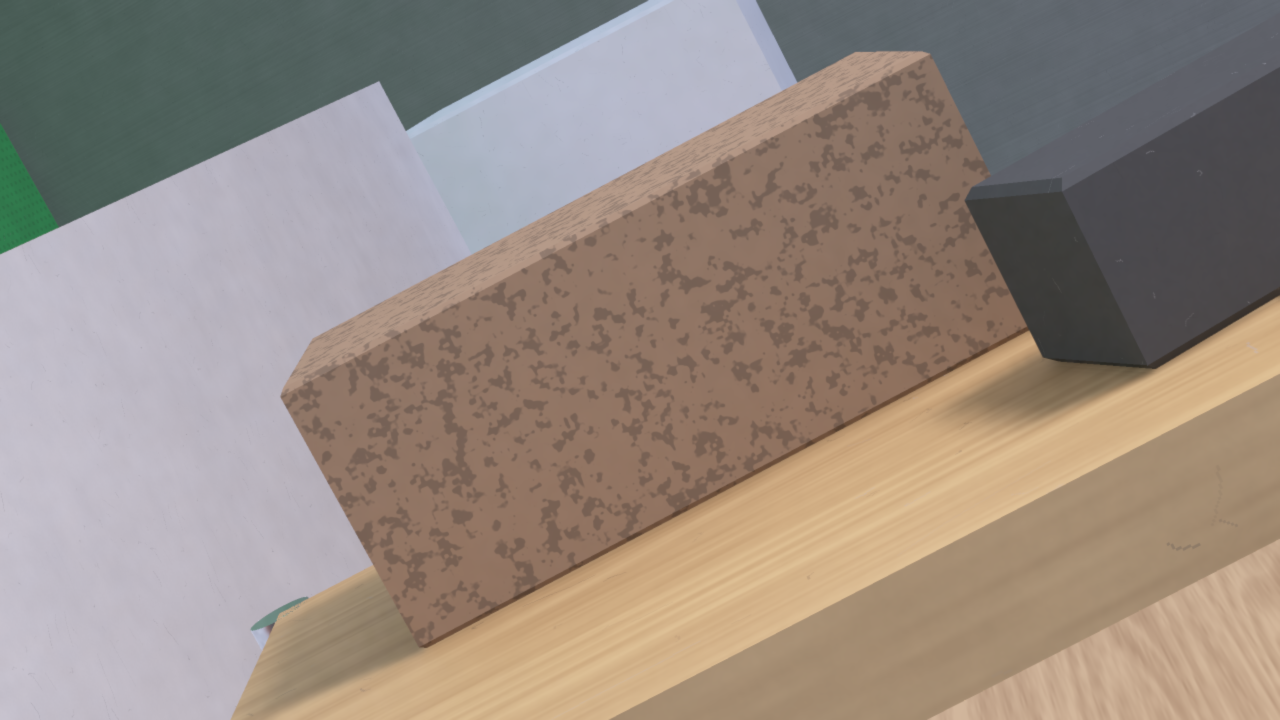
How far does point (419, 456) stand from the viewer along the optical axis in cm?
31.6

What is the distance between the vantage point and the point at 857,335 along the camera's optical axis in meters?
0.317

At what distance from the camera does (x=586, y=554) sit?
1.046ft

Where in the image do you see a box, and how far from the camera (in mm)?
(656, 340), 316 mm

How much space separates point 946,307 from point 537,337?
2.15 inches

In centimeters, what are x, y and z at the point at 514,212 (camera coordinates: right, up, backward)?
(-11.2, 13.2, -212.6)

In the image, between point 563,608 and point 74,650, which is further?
point 74,650

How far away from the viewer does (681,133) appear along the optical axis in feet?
6.903

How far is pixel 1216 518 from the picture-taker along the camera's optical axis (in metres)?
0.246

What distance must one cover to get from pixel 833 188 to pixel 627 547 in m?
0.055

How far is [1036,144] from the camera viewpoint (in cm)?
388.2

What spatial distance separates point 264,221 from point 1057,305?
1231 millimetres

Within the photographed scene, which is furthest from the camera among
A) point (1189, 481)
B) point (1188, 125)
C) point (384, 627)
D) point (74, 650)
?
point (74, 650)

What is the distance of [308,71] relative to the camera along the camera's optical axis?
4139mm

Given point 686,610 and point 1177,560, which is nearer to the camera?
point 1177,560

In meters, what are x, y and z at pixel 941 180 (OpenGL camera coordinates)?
(0.040, 0.024, -0.315)

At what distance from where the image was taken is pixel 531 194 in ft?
6.963

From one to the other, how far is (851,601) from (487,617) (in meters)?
0.085
